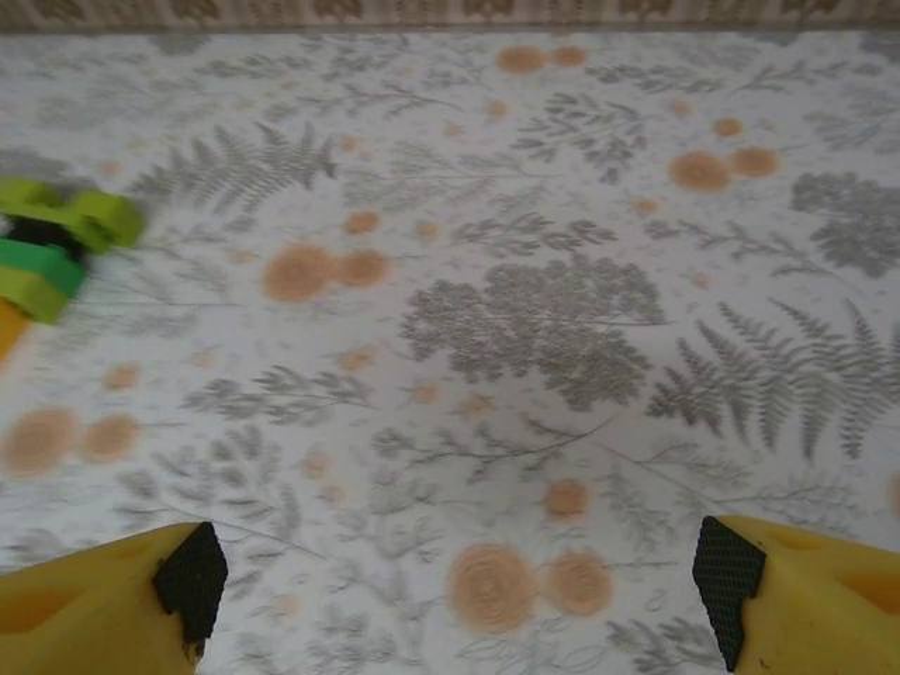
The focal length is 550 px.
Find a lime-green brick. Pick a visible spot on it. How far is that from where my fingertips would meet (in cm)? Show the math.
Where the fingertips would meet: pixel (461, 546), depth ~ 9.3 cm
Lime-green brick: pixel (30, 291), depth ~ 32.4 cm
Ahead = object depth - fingertip depth = 32.4 - 9.3 = 23.1 cm
Right of the fingertips ~ -25.5 cm
Down from the fingertips ~ -6.3 cm
Distance = sqrt(ahead**2 + right**2 + down**2) = sqrt(23.1**2 + (-25.5)**2 + (-6.3)**2) = 35.0 cm
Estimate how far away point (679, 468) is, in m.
0.277
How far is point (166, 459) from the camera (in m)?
0.293
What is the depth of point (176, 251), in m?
0.368
